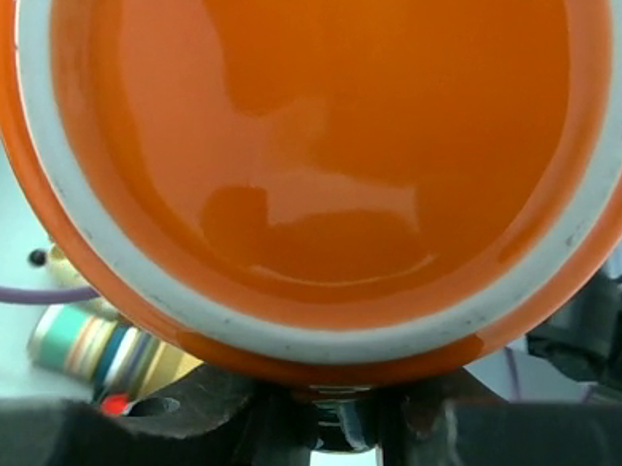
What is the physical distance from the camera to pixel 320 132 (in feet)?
0.260

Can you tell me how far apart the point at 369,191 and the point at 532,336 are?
0.463 metres

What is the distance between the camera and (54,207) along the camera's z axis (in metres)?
0.081

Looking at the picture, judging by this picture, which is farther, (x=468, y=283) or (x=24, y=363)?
(x=24, y=363)

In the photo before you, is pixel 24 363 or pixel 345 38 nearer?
pixel 345 38

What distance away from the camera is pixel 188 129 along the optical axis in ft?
0.267

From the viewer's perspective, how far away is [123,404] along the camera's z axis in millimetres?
2431

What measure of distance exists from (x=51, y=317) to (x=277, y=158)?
2634 millimetres

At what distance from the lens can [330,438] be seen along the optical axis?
4.15 inches

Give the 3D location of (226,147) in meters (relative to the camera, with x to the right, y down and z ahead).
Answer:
(-0.011, -0.011, 0.081)

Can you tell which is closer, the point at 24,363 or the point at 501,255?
the point at 501,255

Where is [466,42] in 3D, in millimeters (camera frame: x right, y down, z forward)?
(19, -24, 76)

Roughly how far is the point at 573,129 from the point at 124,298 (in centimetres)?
6.1

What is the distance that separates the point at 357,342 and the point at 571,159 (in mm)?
35

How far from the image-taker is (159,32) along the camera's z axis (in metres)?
0.079

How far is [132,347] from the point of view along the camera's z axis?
2.499 meters

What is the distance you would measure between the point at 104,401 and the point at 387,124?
2594 mm

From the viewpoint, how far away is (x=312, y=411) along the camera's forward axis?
10.2cm

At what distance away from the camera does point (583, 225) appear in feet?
0.244

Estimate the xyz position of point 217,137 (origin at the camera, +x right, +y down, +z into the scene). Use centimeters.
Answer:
(-1.2, -1.2, 8.1)
